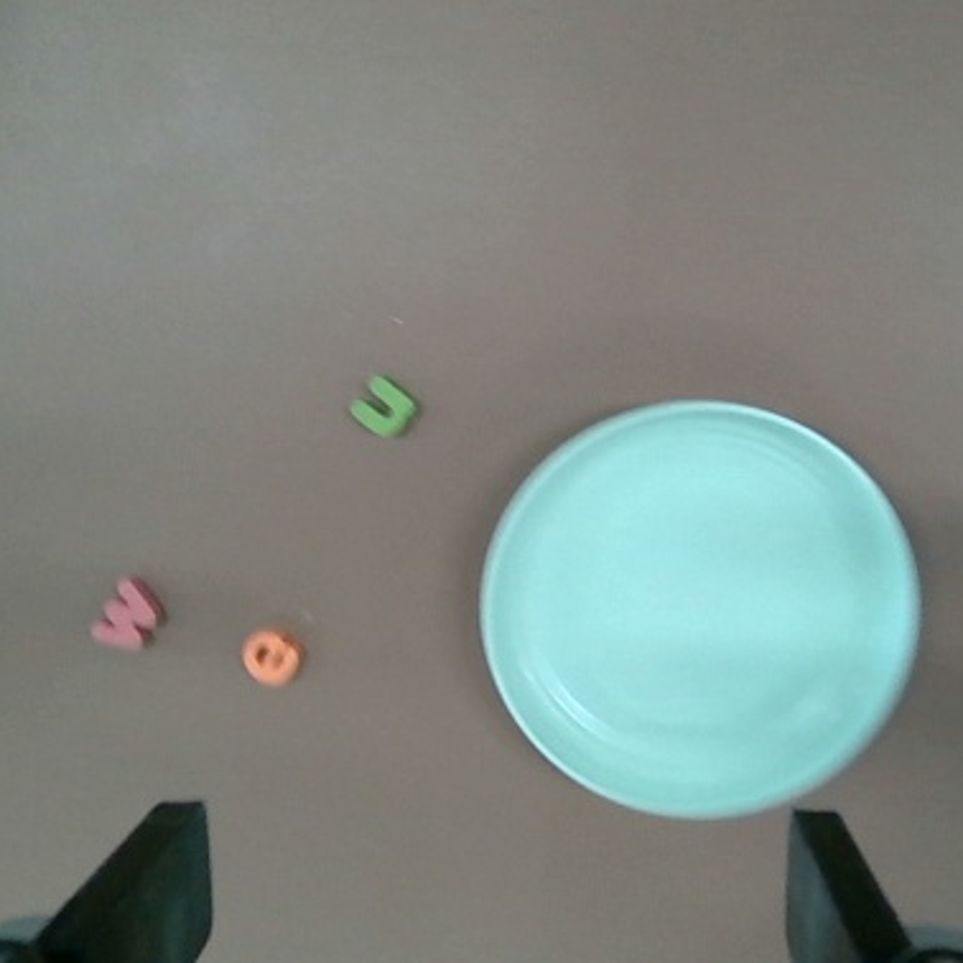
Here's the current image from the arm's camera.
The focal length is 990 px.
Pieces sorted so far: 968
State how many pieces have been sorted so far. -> 968 pieces
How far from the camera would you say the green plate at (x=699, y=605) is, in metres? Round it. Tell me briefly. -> I'd say 0.47 m.
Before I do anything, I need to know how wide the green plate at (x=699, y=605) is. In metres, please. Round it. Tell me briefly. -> About 0.20 m across.
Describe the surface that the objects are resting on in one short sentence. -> The objects are on a plain, grey-brown surface.
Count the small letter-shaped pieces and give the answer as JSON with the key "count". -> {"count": 3}
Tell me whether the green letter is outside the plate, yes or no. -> Yes, it's outside.
